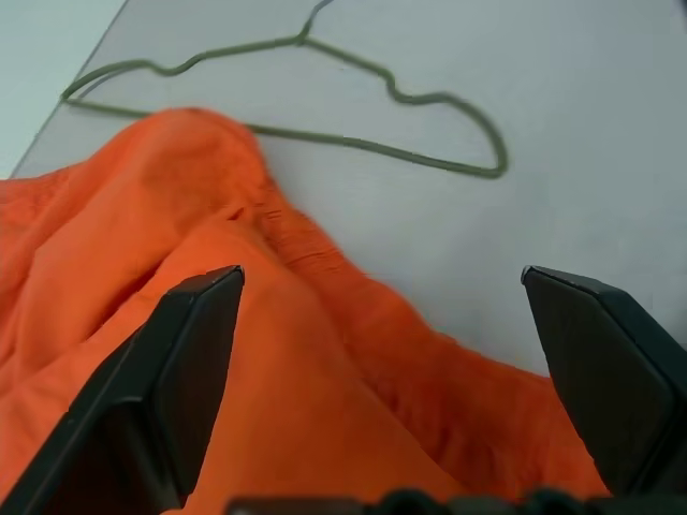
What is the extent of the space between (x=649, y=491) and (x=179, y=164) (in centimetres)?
19.2

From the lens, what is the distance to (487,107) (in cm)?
24.1

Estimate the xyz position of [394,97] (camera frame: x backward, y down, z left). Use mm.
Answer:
(-255, -98, -34)

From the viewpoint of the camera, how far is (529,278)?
0.105m

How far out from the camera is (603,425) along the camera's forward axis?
0.074m

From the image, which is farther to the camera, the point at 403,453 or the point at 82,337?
the point at 82,337

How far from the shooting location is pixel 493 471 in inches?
5.77

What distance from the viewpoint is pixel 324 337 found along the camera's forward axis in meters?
0.153

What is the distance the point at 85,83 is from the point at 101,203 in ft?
0.660

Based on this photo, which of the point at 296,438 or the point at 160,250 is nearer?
the point at 296,438

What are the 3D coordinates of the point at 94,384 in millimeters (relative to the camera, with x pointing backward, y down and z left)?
(-62, 19, 35)

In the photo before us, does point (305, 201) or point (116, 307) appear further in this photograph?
point (305, 201)

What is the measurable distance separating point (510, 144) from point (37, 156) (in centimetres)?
29.7

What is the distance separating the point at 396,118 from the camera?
0.246 metres

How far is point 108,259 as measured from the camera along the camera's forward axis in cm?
16.4

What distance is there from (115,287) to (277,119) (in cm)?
14.5

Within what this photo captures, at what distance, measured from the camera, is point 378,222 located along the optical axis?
21.1cm
